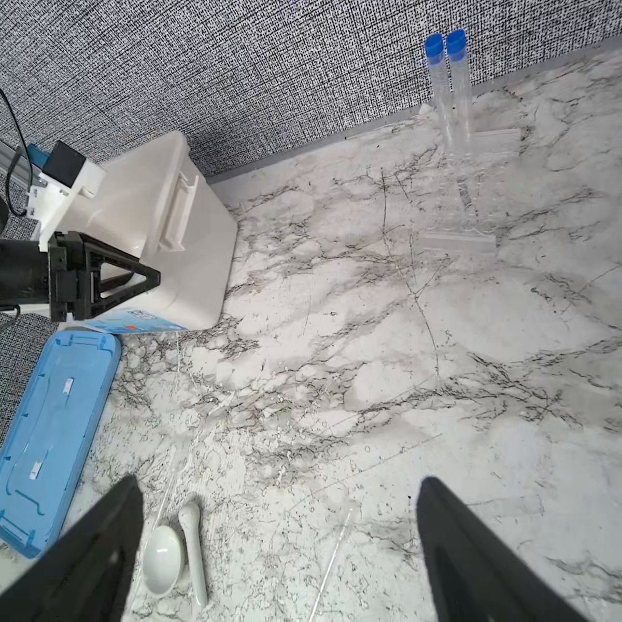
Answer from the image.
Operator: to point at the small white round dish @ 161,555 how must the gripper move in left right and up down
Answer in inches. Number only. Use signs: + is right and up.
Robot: [-5.4, -14.1]
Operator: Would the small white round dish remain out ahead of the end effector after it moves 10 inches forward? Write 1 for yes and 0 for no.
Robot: 0
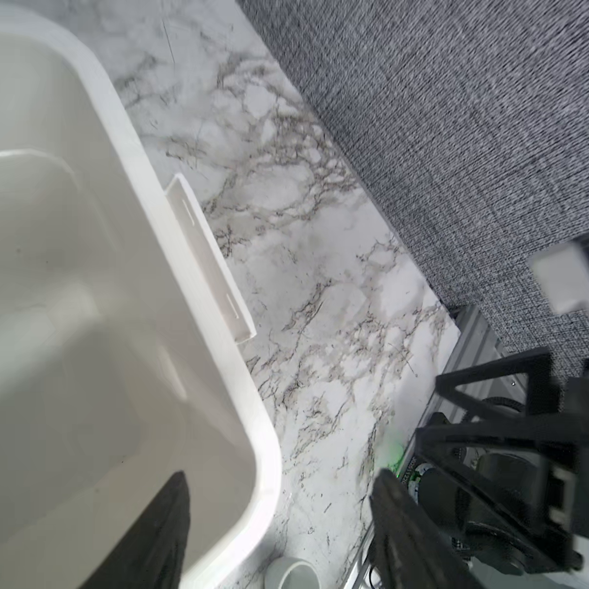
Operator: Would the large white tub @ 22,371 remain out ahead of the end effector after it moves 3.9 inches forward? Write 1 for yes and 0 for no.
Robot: 1
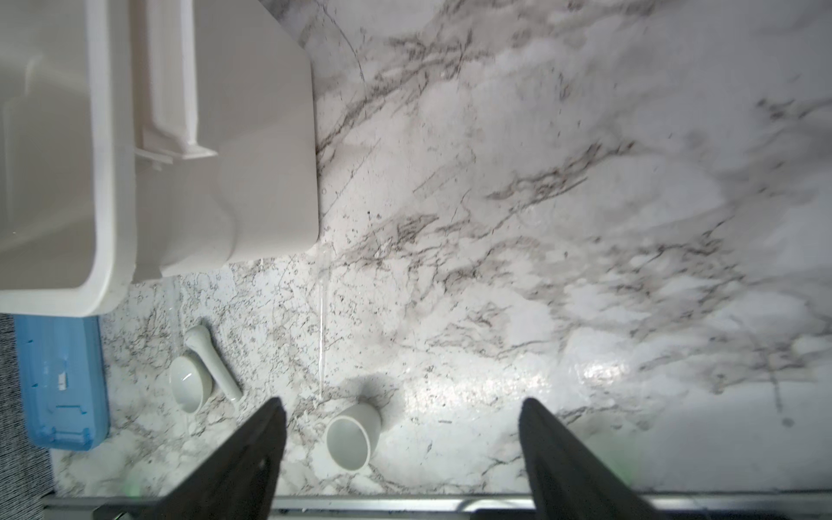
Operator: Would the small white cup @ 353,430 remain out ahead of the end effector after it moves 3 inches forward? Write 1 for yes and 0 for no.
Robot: 1
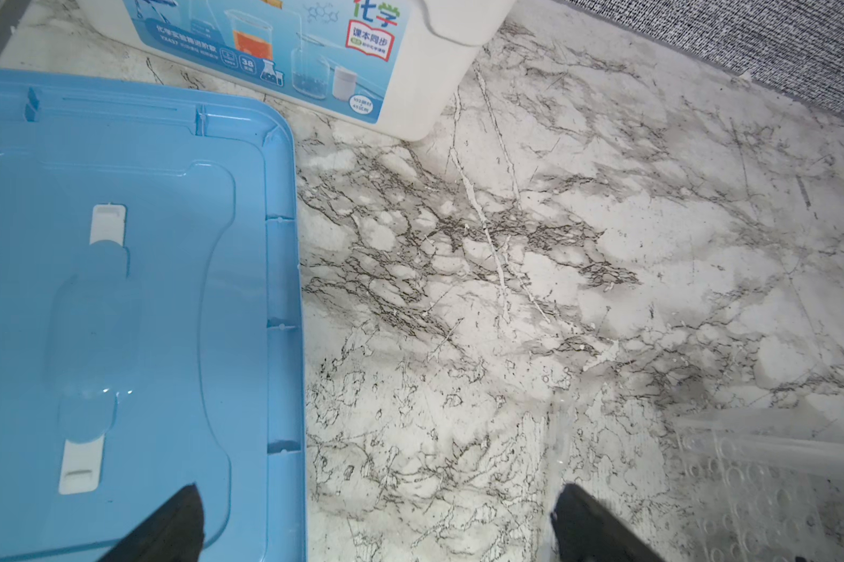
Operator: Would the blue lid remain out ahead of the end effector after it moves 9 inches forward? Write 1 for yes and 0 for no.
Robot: 0
